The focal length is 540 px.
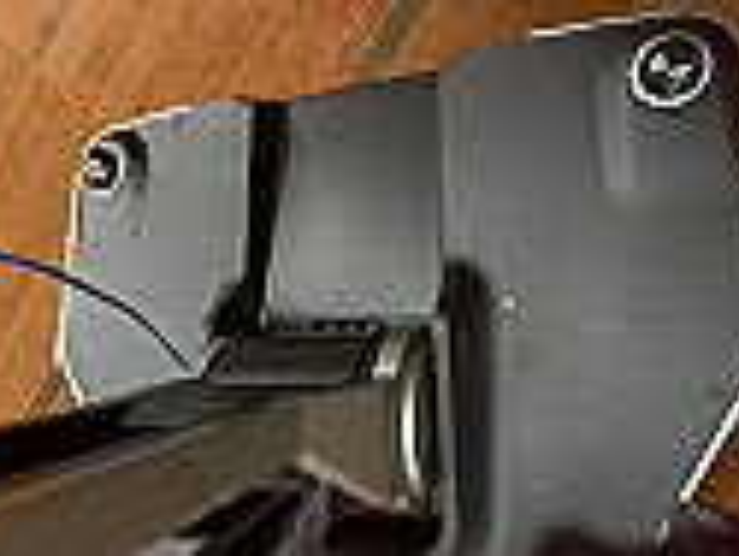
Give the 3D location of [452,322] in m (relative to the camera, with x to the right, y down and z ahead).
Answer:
(0.065, 0.035, 0.411)

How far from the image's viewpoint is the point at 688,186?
1.201ft

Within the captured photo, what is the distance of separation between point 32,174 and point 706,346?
109.6cm

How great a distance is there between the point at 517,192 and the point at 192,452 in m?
0.311

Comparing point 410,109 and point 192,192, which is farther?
point 192,192

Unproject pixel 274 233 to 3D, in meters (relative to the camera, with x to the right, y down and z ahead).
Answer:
(-0.092, -0.044, 0.537)

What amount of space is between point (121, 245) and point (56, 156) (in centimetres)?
54.9

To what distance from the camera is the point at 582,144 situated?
396mm

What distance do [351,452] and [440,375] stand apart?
0.088 metres

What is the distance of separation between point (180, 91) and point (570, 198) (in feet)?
2.354

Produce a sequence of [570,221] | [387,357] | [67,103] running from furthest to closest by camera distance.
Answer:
[67,103] → [570,221] → [387,357]

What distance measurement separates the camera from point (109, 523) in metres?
0.160

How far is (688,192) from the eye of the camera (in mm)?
366

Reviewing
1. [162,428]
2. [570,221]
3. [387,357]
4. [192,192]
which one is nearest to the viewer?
[162,428]

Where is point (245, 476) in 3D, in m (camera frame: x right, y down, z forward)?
(-0.049, 0.080, 0.219)

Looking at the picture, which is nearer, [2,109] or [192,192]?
[192,192]

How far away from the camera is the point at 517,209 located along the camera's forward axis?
410mm

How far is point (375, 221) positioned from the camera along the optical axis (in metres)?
0.485

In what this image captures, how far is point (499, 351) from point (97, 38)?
933 mm

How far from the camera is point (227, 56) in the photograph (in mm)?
859

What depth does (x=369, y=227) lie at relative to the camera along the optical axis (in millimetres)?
489

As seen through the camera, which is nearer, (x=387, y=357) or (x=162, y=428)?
(x=162, y=428)

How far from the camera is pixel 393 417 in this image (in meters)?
0.339
